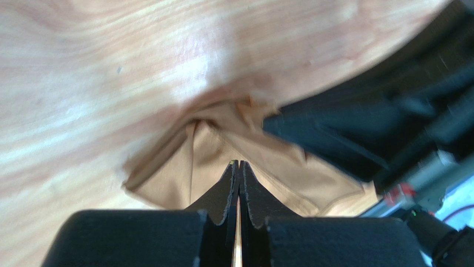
Q: Horizontal alignment with the cloth at pixel column 216, row 136 requires moving which way, left or right?
[1] left [2] right
A: [1]
Q: What's the approach-axis offset to the cloth at pixel column 216, row 136 from the fingertips?
[1] 5.9 centimetres [2] 18.8 centimetres [3] 10.5 centimetres [4] 3.3 centimetres
A: [1]
